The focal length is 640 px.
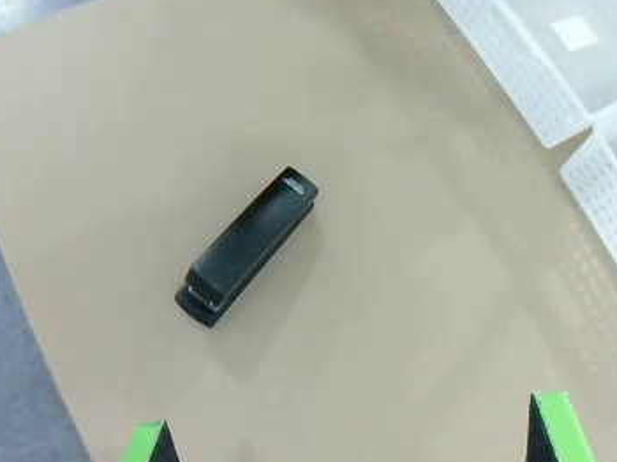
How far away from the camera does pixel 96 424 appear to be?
384mm

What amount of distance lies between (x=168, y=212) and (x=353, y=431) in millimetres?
200

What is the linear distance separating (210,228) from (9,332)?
993 millimetres

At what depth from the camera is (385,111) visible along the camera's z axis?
1.697 feet

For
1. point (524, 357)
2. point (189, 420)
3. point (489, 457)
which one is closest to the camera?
point (189, 420)

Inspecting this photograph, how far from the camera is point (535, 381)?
18.11 inches

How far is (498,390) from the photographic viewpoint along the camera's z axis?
45.1 cm

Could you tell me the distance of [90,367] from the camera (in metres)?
0.397

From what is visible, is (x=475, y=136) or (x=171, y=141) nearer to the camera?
(x=171, y=141)

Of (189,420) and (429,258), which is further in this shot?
(429,258)

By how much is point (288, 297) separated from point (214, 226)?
0.238 ft

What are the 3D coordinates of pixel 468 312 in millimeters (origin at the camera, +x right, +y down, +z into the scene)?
(120, 61, 468)

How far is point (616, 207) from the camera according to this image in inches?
18.95

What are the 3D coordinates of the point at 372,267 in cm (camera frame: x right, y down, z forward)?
(4.7, 2.6, 46.5)

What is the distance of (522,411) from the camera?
449 millimetres

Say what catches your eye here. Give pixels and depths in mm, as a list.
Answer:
- stapler (249, 245): 394 mm
- baskets (485, 2): 512 mm

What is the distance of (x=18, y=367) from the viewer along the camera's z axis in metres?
1.217

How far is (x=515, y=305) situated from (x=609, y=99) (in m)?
0.257
